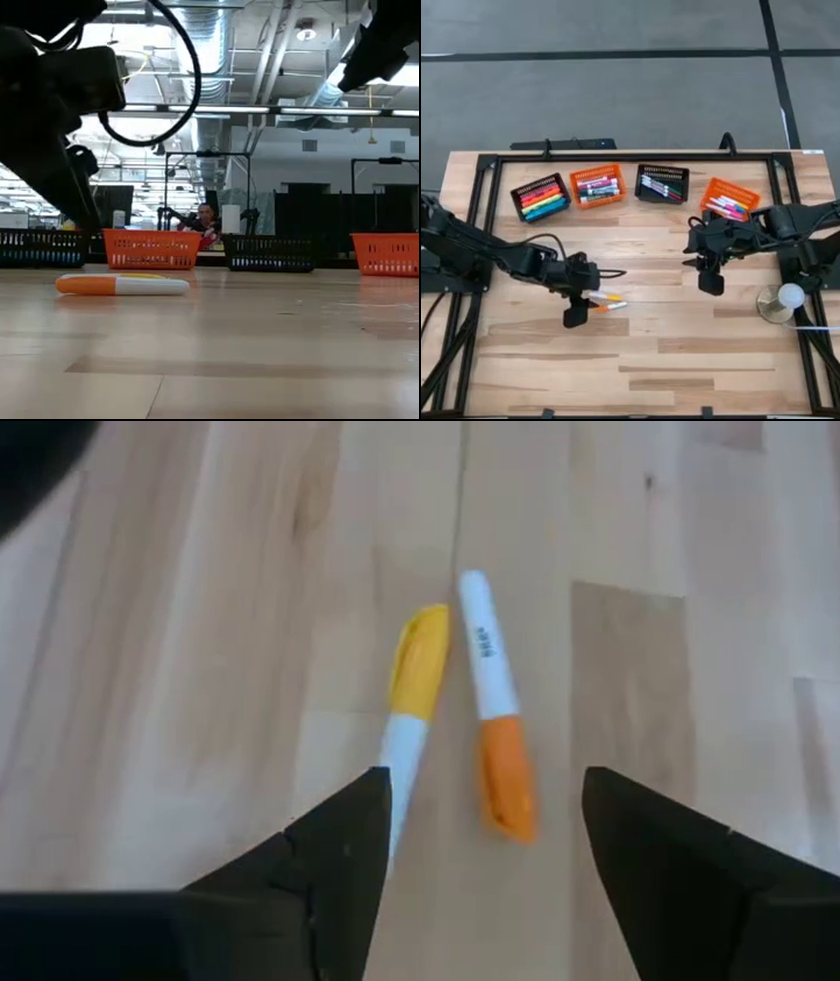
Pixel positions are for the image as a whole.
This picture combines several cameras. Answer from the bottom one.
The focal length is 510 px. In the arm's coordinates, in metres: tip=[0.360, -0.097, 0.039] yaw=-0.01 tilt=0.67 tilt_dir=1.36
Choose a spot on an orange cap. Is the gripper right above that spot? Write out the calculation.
Orange cap: at (501, 771)
Where the gripper would land: (456, 815)
Offset right in the picture ≈ 0.012 m
Offset up in the picture ≈ 0.012 m
Picture right, in the arm's axes = (cos(yaw), sin(yaw)) = (cos(-0.01), sin(-0.01)) = (1.000, -0.010)
Picture up, in the arm's axes = (-sin(yaw), cos(yaw)) = (0.010, 1.000)
Move = offset right * picture right + offset up * picture up = 0.012 * (1.000, -0.010) + 0.012 * (0.010, 1.000) = (0.012, 0.012) m
Target = tip + move = (0.360, -0.097) + (0.012, 0.012) = (0.372, -0.085) m
Length of the move = sqrt(0.012^2 + 0.012^2) = 0.017 m
Lined up (within 0.02 m)? 0.017 < 0.02, so yes
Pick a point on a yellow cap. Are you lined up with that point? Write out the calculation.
Yellow cap: at (417, 654)
Where the gripper would land: (456, 815)
Offset right in the picture ≈ -0.014 m
Offset up in the picture ≈ 0.047 m
Picture right, in the arm's axes = (cos(yaw), sin(yaw)) = (cos(-0.01), sin(-0.01)) = (1.000, -0.010)
Picture up, in the arm's axes = (-sin(yaw), cos(yaw)) = (0.010, 1.000)
Move = offset right * picture right + offset up * picture up = -0.014 * (1.000, -0.010) + 0.047 * (0.010, 1.000) = (-0.014, 0.047) m
Target = tip + move = (0.360, -0.097) + (-0.014, 0.047) = (0.346, -0.050) m
Length of the move = sqrt((-0.014)^2 + 0.047^2) = 0.049 m
Lined up (within 0.02 m)? 0.049 >= 0.02, so no
